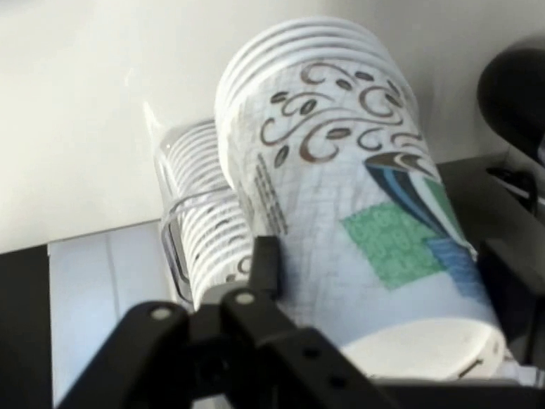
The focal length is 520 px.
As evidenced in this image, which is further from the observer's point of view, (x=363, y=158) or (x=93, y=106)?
(x=93, y=106)

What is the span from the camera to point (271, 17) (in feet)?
1.32

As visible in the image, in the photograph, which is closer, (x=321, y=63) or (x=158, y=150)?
(x=321, y=63)

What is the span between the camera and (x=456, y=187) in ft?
1.87

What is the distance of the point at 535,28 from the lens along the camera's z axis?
493 mm

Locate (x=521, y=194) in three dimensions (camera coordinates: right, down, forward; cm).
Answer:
(27.8, -1.1, 57.1)

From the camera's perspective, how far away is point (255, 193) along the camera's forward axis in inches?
6.77

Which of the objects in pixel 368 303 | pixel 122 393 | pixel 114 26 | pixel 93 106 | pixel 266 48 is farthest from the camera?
pixel 93 106

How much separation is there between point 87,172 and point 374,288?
36.2 cm

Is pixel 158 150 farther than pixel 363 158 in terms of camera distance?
Yes

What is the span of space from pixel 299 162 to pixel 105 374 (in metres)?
0.09

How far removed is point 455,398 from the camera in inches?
3.59

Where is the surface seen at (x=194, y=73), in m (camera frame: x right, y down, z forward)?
(-0.062, -0.104, 0.412)

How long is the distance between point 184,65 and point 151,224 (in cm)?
16.2

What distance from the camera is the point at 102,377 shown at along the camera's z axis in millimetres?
94

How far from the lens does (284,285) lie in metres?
0.14

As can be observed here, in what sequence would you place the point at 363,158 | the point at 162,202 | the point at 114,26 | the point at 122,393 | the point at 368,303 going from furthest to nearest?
the point at 162,202 > the point at 114,26 > the point at 363,158 > the point at 368,303 > the point at 122,393

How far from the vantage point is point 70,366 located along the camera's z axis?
382 millimetres

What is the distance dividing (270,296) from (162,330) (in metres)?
0.03

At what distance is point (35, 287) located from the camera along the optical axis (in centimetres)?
43.6

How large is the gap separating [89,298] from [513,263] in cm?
36.5

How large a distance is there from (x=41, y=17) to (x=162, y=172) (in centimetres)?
14.7

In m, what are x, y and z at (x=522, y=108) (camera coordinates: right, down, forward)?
(0.224, -0.086, 0.458)
